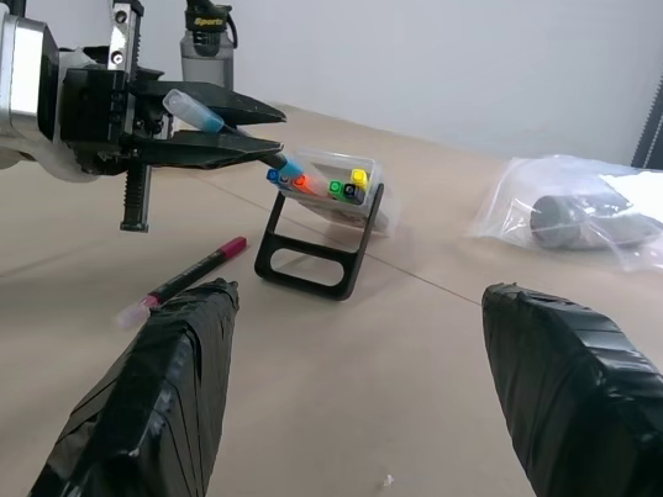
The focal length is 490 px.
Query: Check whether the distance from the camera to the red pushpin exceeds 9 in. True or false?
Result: not in the image
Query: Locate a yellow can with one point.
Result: no yellow can in this image
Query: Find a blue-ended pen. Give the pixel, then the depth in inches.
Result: (x=195, y=112), 9 in
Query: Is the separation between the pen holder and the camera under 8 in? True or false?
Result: false
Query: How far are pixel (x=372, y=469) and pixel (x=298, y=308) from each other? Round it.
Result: 5 in
